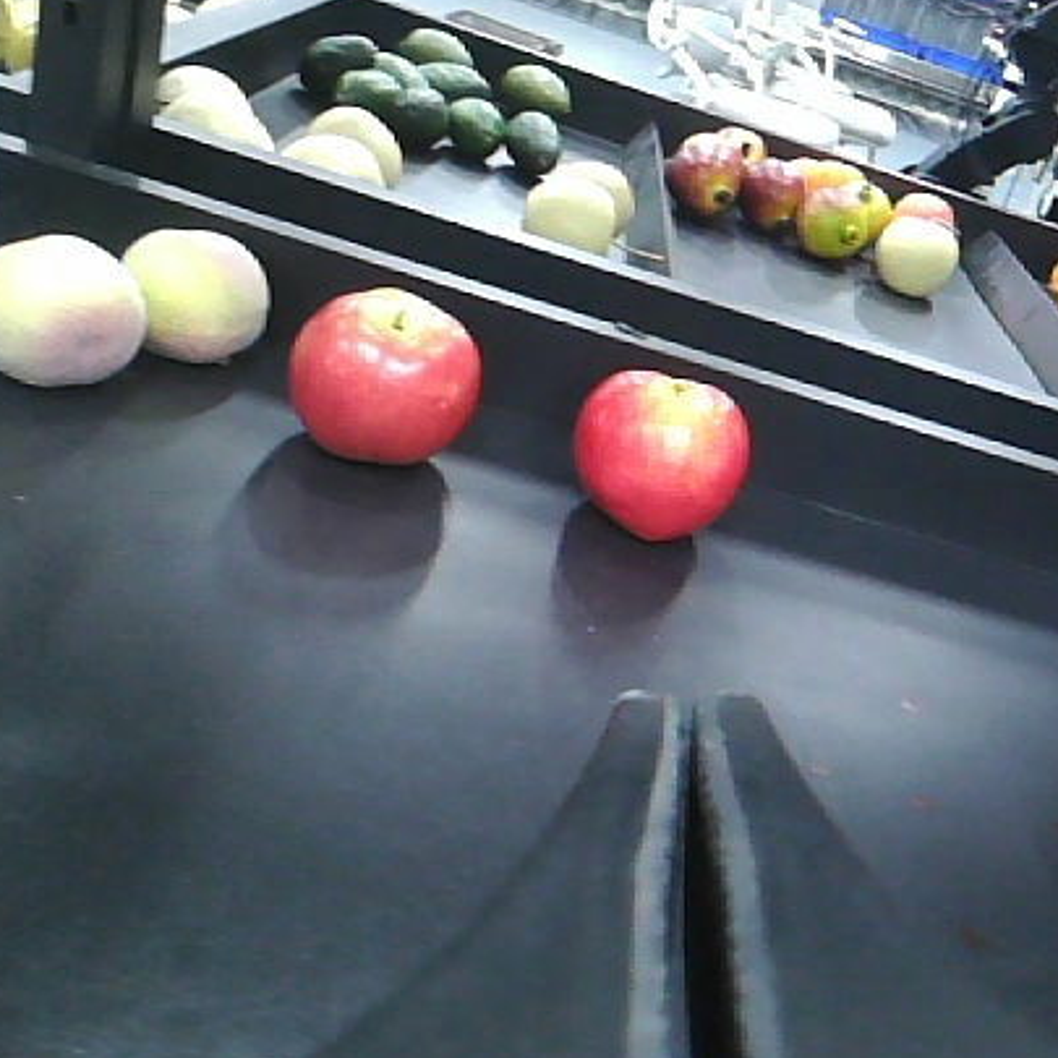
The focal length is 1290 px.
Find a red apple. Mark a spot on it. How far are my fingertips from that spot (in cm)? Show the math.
Where the fingertips would meet: pixel (689, 790), depth ~ 12.0 cm
Red apple: pixel (387, 367), depth ~ 66.3 cm
Forward = object depth - fingertip depth = 66.3 - 12.0 = 54.3 cm
Right of the fingertips ~ -15.4 cm
Down from the fingertips ~ -8.2 cm
Total distance = sqrt(forward**2 + right**2 + down**2) = sqrt(54.3**2 + (-15.4)**2 + (-8.2)**2) = 57.0 cm
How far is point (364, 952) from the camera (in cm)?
42.5
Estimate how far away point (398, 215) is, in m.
0.88
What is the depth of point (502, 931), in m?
0.08
